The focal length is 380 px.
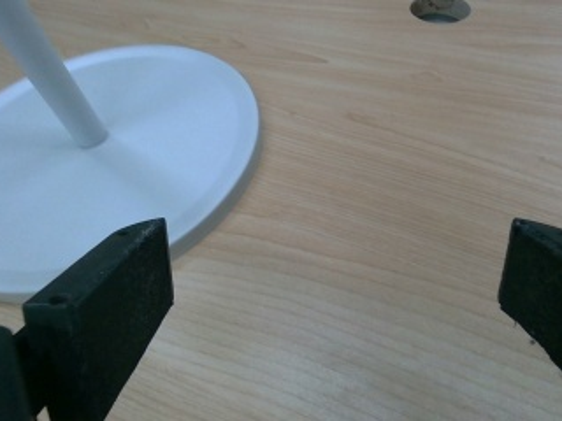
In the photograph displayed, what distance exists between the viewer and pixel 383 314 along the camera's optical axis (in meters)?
0.168

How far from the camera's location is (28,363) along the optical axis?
0.063 m

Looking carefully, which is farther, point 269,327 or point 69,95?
point 69,95

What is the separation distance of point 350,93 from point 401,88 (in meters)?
0.035

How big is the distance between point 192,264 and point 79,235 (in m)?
0.061

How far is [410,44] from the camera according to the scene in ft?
0.948

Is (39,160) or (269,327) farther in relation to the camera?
(39,160)

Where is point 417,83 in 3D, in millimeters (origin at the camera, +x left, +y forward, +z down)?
(-95, 261, -89)

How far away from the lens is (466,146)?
0.725 ft

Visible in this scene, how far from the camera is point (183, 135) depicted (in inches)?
9.35

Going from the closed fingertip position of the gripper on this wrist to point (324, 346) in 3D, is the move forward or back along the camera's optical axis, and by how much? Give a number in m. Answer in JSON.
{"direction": "forward", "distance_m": 0.051}

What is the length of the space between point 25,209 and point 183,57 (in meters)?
0.151

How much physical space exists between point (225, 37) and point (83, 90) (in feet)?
0.393

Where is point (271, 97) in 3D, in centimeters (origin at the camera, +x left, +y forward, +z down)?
(0.6, 26.8, -7.9)

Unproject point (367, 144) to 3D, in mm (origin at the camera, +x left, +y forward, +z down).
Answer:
(-54, 231, -40)

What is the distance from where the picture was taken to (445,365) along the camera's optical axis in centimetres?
15.2

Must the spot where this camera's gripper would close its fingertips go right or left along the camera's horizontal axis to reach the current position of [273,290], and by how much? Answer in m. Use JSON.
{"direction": "left", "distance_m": 0.019}

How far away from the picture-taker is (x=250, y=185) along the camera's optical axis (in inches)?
8.75

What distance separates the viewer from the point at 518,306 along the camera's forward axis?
8.7 centimetres

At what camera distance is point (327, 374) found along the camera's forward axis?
156 mm

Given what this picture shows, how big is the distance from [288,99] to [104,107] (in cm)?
12.5

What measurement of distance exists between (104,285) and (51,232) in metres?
0.162

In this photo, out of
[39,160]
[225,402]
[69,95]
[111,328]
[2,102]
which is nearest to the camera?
[111,328]

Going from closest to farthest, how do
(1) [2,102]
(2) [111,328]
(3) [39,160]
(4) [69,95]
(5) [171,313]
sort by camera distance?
1. (2) [111,328]
2. (5) [171,313]
3. (4) [69,95]
4. (3) [39,160]
5. (1) [2,102]

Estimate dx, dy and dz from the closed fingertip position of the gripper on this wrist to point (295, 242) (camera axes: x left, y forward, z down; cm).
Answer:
(0.7, 8.4, 1.0)

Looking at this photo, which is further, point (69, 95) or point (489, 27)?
point (489, 27)

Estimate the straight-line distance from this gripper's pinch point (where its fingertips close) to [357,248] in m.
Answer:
0.082
